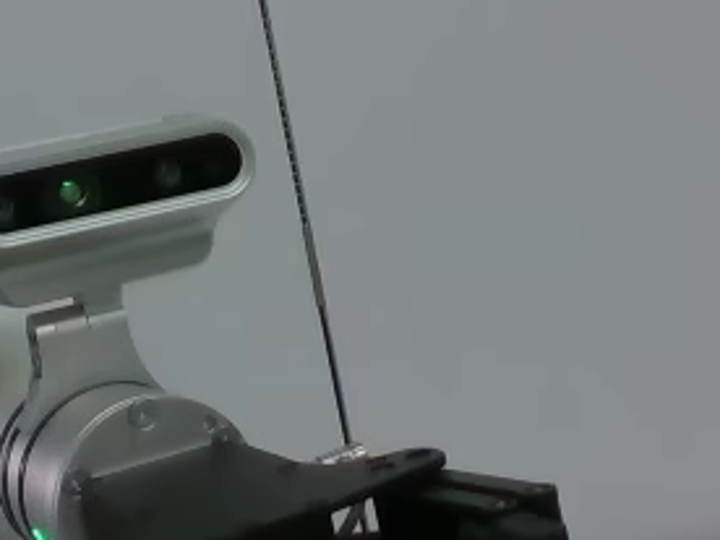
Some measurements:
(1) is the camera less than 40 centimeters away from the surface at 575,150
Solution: no
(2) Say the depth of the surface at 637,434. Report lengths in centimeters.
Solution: Around 90.2 centimeters.
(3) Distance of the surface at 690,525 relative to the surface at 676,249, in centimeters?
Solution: I'd say 15.4 centimeters.
